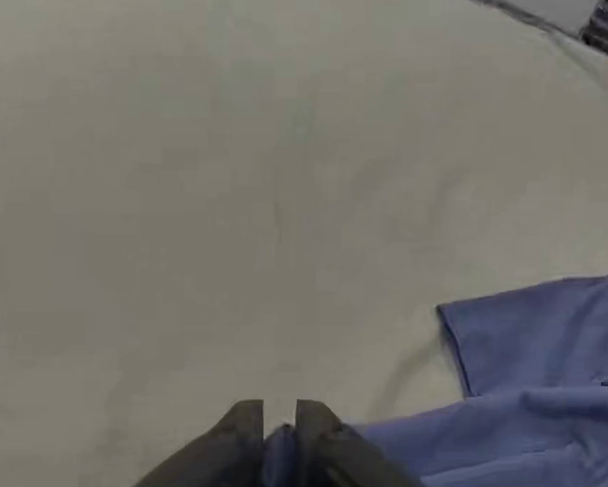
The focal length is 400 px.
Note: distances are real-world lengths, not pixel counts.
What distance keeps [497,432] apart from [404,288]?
109 mm

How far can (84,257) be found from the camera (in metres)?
0.220

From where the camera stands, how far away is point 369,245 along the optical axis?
27.1cm

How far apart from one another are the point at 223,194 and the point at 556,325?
0.853ft

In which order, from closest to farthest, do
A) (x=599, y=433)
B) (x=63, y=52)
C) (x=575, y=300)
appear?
1. (x=599, y=433)
2. (x=575, y=300)
3. (x=63, y=52)

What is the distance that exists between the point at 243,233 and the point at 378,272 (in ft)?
0.301

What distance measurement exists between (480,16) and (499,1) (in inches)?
96.65

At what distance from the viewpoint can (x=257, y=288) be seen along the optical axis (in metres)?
0.235

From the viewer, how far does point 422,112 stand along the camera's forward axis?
1.274ft

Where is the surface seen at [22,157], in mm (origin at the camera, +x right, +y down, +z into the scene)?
(-214, -65, 252)

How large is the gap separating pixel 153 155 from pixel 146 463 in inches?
8.24

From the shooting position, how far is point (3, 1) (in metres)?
0.404

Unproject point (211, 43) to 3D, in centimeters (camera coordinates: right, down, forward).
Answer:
(-9.7, -21.6, 39.0)

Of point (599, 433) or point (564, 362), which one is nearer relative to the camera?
point (599, 433)

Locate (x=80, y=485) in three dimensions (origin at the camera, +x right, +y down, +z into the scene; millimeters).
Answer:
(-105, 118, 150)

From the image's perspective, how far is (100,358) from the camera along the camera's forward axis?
0.189 m

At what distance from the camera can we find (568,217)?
34.9cm

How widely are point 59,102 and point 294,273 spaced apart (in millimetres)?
256

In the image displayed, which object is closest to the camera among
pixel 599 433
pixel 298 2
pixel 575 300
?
pixel 599 433

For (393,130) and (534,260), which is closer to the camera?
(534,260)

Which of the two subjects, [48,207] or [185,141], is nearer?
[48,207]

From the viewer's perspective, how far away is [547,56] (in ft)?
2.139

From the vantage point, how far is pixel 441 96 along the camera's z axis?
0.420 metres
